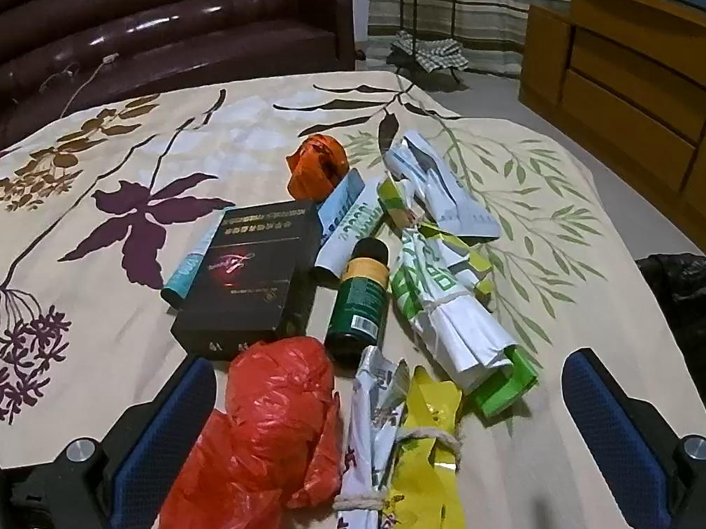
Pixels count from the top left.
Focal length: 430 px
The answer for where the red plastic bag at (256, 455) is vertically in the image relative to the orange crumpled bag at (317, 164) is down.
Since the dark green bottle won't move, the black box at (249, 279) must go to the right in the image to meet it.
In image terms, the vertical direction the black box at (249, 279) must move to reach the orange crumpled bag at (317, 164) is up.
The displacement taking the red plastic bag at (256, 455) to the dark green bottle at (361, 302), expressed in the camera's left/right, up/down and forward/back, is 29 mm right, 40 mm up and 73 mm forward.
